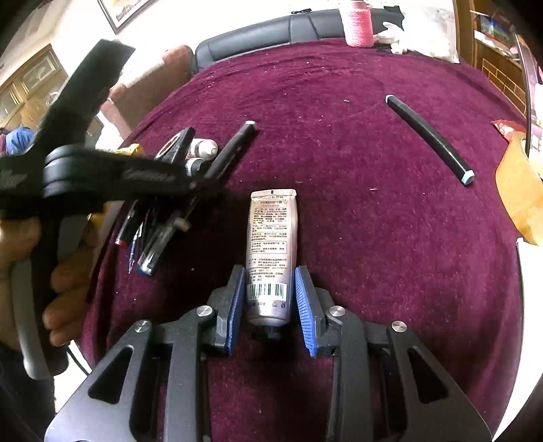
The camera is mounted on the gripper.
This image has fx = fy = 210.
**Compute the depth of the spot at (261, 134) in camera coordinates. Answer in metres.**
About 0.225 metres

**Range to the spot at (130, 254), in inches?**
About 7.2 inches

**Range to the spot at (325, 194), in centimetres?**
About 15.5 centimetres

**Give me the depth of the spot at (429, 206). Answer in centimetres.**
About 12.2 centimetres

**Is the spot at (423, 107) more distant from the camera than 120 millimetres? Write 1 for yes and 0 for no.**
1

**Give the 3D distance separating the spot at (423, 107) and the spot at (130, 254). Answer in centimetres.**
About 38.7 centimetres

